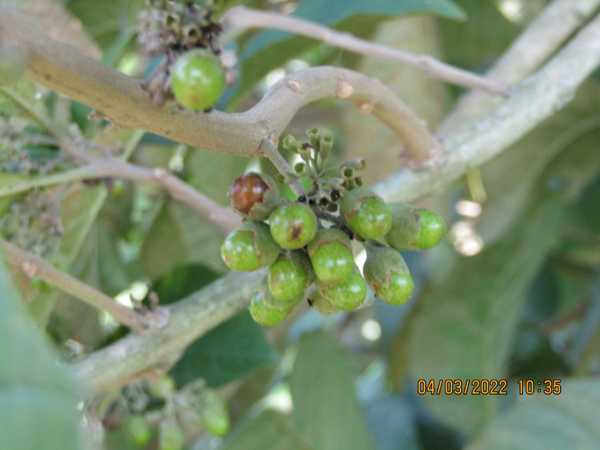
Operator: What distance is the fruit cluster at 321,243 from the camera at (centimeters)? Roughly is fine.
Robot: 17 centimeters
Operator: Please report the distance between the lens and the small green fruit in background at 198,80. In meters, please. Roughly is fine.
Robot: 0.14 meters
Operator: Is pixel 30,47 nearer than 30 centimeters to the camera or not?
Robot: Yes
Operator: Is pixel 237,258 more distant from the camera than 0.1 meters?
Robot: Yes
